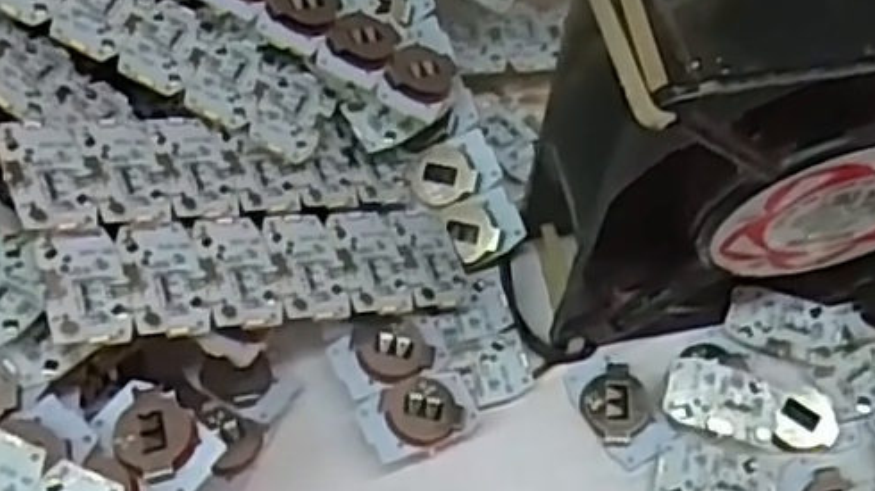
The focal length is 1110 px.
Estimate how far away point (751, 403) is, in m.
0.283
